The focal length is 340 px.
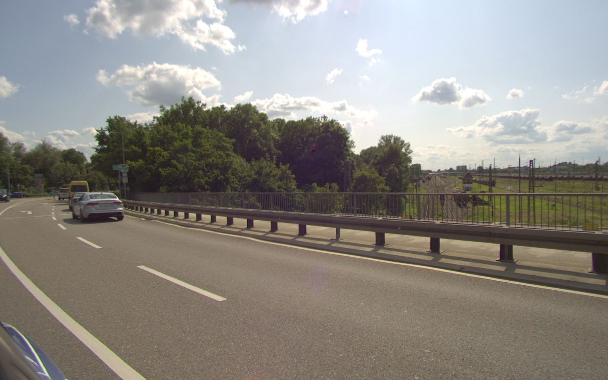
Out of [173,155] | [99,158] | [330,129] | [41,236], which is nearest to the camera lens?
[41,236]

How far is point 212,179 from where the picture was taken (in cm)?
3889

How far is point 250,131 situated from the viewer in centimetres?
6315

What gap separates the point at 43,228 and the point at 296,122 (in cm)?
6575

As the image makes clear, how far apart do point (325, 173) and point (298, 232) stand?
55.3 meters

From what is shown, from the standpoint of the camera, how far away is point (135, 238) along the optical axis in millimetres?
10763

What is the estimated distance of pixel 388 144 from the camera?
79241 mm

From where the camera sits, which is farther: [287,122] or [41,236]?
[287,122]

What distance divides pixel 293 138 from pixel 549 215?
5083 cm

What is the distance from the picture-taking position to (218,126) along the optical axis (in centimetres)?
6267

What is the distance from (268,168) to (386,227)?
42.1m

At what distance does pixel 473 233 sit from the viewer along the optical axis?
21.0 feet

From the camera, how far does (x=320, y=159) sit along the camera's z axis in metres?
65.5

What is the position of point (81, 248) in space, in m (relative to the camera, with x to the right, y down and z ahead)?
(-5.97, 1.52, 8.95)

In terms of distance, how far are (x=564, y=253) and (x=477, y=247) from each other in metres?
1.46

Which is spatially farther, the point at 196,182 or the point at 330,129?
the point at 330,129

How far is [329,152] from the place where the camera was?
2499 inches

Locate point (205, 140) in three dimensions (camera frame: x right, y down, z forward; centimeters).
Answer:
(-1405, -683, 4796)

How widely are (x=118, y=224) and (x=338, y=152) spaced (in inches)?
2098

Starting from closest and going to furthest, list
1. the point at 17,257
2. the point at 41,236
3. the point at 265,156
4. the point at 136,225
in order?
the point at 17,257 < the point at 41,236 < the point at 136,225 < the point at 265,156

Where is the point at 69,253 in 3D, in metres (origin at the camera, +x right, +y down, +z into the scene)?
(-5.72, 1.51, 8.17)

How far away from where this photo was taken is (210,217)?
44.6 ft

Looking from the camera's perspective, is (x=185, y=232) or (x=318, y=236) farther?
(x=185, y=232)
